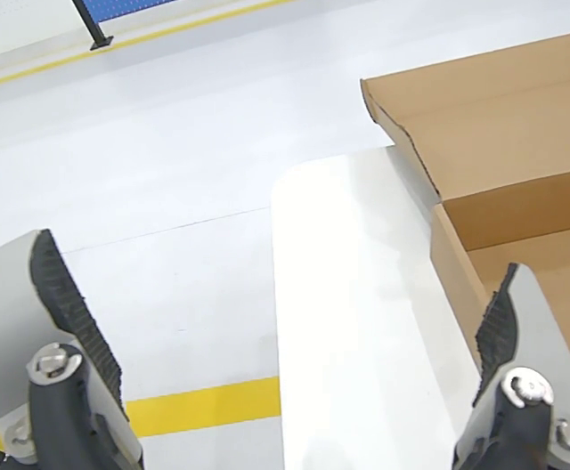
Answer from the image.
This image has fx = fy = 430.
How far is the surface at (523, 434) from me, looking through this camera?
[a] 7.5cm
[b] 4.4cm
a
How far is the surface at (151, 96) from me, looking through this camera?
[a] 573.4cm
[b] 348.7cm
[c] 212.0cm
c
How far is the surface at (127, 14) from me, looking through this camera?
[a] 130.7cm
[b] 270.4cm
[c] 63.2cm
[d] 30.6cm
b
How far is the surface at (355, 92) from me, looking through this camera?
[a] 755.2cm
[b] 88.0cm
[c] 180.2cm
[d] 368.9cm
c
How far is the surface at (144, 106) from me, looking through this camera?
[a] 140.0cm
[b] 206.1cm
b
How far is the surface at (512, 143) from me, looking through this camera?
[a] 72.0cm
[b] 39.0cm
b
